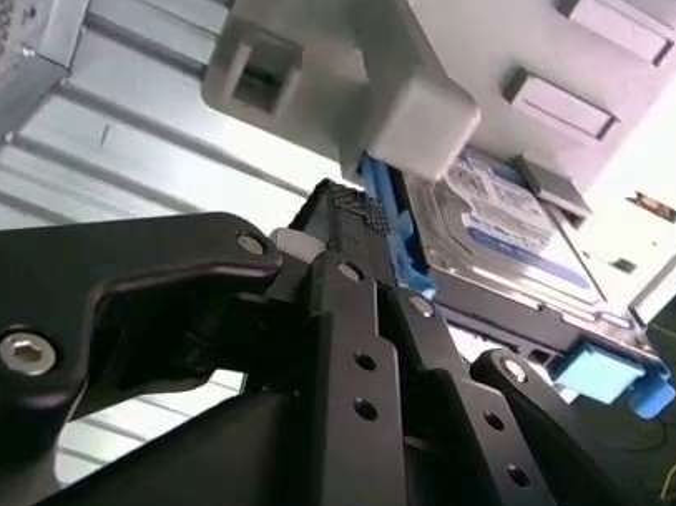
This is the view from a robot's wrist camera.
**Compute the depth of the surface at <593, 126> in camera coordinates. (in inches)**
Roughly 14in from the viewpoint.

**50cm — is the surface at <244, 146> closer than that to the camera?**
yes

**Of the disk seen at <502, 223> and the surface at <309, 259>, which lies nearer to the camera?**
The surface at <309, 259>.

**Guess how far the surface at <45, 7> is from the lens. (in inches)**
I'd estimate 12in.

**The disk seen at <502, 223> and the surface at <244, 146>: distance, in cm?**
Around 15cm, point to point.

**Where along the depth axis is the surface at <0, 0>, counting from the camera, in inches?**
I'd say 9in.

